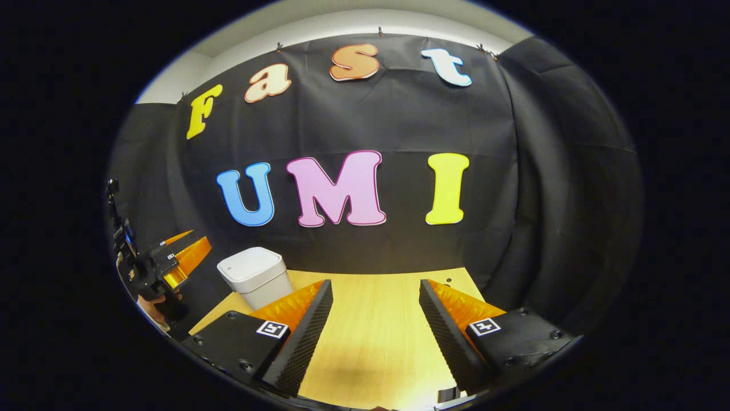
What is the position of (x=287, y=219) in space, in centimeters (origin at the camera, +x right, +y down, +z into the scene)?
(-34.5, 4.6, 75.5)

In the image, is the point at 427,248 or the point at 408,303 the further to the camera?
the point at 427,248

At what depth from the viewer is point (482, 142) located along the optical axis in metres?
0.545

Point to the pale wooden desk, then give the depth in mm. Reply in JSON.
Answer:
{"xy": [376, 320], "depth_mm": 515}

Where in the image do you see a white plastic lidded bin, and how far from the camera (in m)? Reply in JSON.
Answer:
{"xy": [255, 274], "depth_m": 0.411}

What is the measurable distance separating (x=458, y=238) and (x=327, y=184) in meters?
0.586

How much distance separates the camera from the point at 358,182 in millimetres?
654

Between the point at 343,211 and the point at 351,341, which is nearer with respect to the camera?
the point at 351,341

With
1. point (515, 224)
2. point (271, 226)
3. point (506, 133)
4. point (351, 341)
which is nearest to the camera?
point (351, 341)

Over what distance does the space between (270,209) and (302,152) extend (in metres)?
0.327

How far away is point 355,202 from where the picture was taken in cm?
68.4

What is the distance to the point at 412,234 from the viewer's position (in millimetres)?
706

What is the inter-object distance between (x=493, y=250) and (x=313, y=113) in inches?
39.81

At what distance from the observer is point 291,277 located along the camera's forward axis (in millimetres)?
817

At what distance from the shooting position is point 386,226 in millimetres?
705

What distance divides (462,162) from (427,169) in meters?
0.141

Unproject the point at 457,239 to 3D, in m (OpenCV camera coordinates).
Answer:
(0.381, 0.139, 0.691)

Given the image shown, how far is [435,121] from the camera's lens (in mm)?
546

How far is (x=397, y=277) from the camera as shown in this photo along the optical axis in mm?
757
